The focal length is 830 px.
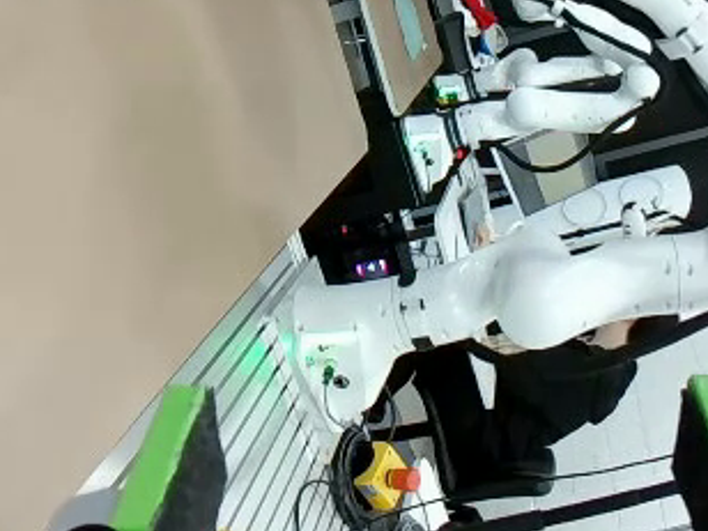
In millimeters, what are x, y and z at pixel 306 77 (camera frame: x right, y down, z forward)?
(-63, -239, 1046)

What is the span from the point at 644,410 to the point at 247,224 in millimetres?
3097

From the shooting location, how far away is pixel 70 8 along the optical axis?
0.54m

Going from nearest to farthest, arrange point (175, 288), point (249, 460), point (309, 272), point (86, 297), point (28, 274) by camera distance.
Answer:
point (28, 274) → point (86, 297) → point (175, 288) → point (249, 460) → point (309, 272)

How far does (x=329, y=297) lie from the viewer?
116.3 cm

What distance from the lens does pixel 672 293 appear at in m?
1.03

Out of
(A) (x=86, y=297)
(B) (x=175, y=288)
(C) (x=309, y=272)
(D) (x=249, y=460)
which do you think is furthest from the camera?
(C) (x=309, y=272)

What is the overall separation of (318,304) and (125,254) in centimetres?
61.1

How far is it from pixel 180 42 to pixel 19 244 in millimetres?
320

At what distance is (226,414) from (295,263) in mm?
345

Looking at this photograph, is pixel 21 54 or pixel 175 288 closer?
pixel 21 54

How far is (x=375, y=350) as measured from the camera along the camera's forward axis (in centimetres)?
114.0

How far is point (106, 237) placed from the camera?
0.54 meters

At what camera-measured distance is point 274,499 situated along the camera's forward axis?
3.258 feet

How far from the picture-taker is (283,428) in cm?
106.8

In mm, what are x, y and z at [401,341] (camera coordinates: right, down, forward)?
(63, 104, 1133)

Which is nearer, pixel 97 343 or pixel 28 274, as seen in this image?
pixel 28 274

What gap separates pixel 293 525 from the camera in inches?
40.23

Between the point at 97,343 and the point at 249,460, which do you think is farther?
the point at 249,460

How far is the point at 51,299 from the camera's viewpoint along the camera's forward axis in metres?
0.47

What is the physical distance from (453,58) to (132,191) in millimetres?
3118

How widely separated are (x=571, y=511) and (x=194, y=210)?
490 millimetres

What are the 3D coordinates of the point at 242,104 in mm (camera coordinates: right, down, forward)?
(-113, -159, 821)
